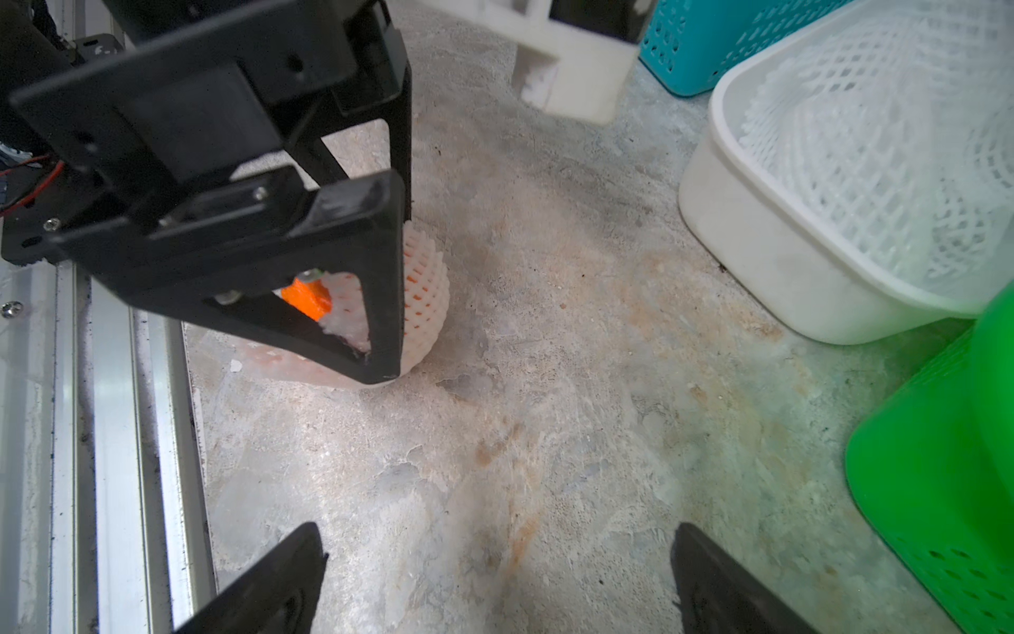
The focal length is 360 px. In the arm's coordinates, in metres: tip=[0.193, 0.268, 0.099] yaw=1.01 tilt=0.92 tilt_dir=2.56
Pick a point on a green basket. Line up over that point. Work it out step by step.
Green basket: pixel (903, 485)
Spot straight below the gripper: (488, 531)
Error right in the image ~ 0.175 m
Error up in the image ~ 0.019 m
Image right, in the arm's axes = (cos(yaw), sin(yaw)) = (cos(1.01), sin(1.01)) = (0.532, 0.847)
Image up, in the arm's axes = (-sin(yaw), cos(yaw)) = (-0.847, 0.532)
Move = error right * image right + error up * image up = 0.175 * (0.532, 0.847) + 0.019 * (-0.847, 0.532) = (0.077, 0.158) m
New position = tip + move = (0.193, 0.268) + (0.077, 0.158) = (0.270, 0.426) m
Distance to move = sqrt(0.077**2 + 0.158**2) = 0.176 m
Lined up before the move (within 0.02 m)? 0.176 >= 0.02, so no
